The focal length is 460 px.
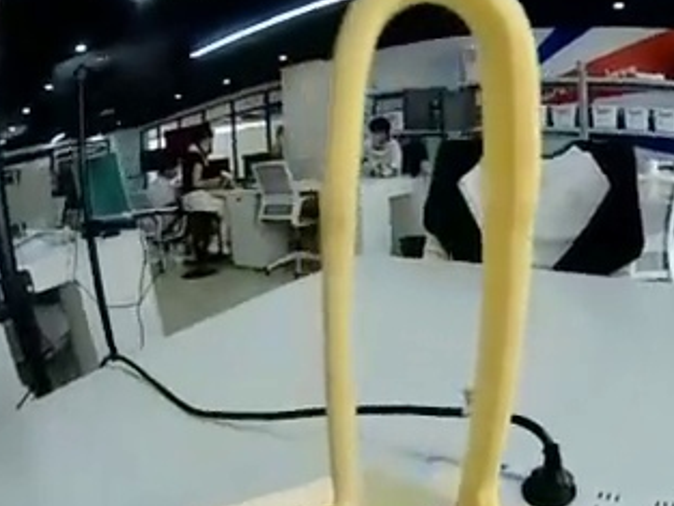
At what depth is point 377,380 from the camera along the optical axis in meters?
0.44

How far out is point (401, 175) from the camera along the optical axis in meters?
4.38

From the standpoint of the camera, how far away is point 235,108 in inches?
218.59

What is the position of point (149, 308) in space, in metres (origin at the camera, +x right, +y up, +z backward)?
(-0.856, -0.229, -1.925)

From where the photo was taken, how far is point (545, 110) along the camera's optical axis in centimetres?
419.9

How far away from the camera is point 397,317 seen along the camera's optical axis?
0.61 metres

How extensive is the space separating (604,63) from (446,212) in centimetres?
426.2

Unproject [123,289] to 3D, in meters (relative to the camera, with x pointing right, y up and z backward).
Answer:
(-0.907, -0.128, -1.767)

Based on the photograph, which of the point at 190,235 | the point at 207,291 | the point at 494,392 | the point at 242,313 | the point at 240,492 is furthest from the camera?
the point at 190,235

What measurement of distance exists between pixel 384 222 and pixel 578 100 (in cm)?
246.9

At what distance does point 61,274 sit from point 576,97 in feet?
15.14

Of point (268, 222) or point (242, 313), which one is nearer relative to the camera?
point (242, 313)

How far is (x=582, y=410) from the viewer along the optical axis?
1.092 ft

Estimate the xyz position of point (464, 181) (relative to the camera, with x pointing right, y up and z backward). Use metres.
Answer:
(0.271, 0.159, -0.951)

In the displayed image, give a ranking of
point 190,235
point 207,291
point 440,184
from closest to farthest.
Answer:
point 440,184 < point 207,291 < point 190,235

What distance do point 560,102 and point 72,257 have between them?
14.827 feet

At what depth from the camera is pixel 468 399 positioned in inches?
14.96

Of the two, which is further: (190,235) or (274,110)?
(274,110)

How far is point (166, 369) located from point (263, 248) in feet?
11.66

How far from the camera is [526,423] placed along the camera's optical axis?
0.801 ft

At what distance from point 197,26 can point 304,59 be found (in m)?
1.66

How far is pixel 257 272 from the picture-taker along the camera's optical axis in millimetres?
4077

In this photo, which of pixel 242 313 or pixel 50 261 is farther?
pixel 50 261
